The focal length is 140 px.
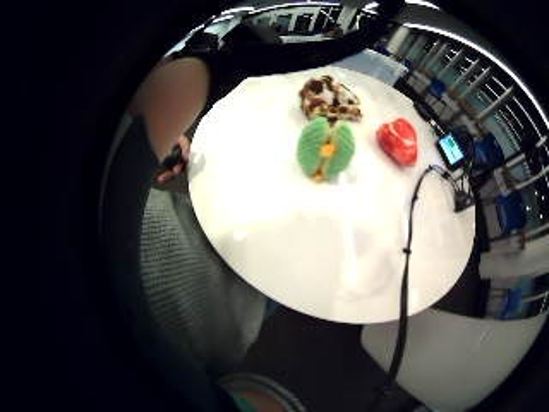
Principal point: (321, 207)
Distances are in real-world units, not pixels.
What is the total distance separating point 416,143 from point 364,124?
138 millimetres

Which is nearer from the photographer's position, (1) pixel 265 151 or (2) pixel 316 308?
(2) pixel 316 308

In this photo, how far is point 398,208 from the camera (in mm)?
244

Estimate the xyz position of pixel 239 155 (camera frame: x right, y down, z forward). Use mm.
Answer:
(-138, -88, 199)

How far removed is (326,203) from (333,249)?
2.69 inches

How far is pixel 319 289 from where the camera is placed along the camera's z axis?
16.1 centimetres

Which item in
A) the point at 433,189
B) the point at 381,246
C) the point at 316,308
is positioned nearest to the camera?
the point at 316,308

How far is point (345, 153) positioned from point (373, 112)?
29.2 cm

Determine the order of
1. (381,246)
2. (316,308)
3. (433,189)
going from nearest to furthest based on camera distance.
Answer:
(316,308)
(381,246)
(433,189)

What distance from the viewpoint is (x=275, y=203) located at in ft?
0.619

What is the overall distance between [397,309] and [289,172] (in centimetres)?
28.9

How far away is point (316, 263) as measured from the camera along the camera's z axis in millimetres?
173

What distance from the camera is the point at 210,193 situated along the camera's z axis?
166 mm

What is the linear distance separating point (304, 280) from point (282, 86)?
18.69 inches

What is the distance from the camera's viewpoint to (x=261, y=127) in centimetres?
22.9

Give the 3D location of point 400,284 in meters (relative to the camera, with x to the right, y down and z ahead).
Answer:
(0.133, 0.129, 0.190)

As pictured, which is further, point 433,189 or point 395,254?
point 433,189

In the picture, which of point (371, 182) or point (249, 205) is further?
point (371, 182)

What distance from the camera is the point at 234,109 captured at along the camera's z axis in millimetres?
232

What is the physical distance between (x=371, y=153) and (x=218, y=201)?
0.970ft

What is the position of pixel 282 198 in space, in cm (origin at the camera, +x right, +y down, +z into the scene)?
(-5.6, -1.3, 19.4)

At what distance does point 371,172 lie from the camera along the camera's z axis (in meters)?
0.256

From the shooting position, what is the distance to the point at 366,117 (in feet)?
1.064
